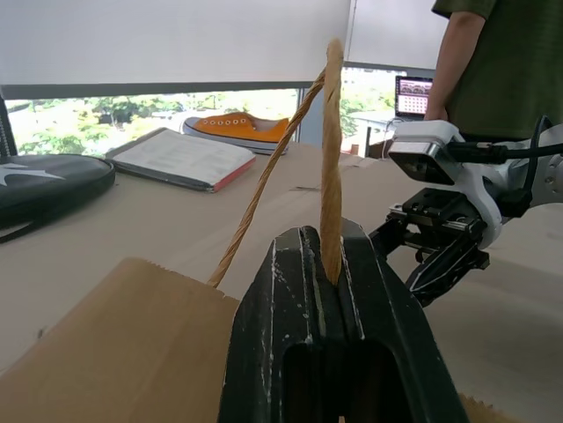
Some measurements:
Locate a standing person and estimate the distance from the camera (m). (493, 62), 0.912 m
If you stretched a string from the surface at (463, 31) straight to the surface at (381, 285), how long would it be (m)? Looks like 1.083 m.
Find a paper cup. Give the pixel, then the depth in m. The camera can't see the paper cup from here.
